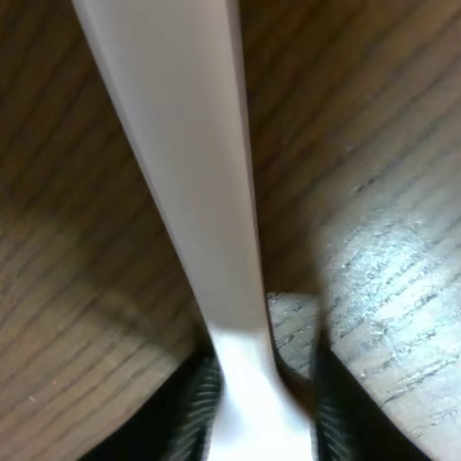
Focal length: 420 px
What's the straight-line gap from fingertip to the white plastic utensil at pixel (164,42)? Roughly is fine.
Approx. 7 centimeters

